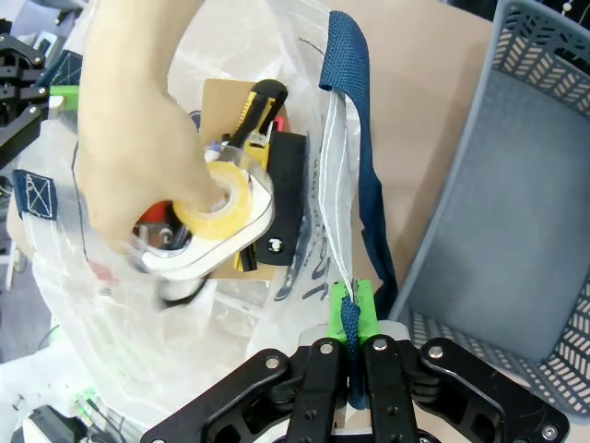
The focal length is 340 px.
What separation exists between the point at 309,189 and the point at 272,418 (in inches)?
6.13

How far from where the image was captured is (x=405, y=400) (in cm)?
7.5

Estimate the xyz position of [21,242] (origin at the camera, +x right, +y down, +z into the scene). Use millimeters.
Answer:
(-522, 21, 506)

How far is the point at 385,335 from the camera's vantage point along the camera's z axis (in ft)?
0.347

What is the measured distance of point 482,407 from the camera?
73 mm

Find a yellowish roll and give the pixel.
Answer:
(222, 215)

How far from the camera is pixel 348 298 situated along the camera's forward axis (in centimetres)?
12.7

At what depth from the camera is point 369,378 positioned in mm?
87

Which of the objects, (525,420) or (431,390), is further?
(431,390)

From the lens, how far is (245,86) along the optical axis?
0.235 metres

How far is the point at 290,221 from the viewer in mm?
217

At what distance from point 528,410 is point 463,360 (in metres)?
0.028

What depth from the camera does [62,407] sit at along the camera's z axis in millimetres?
553

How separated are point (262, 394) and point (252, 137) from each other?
186 mm

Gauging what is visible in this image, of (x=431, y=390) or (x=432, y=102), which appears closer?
(x=431, y=390)

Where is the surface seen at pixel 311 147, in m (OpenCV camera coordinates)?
(0.015, -0.059, 0.228)

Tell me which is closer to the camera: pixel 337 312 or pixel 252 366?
pixel 252 366

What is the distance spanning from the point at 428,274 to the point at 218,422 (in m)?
0.264
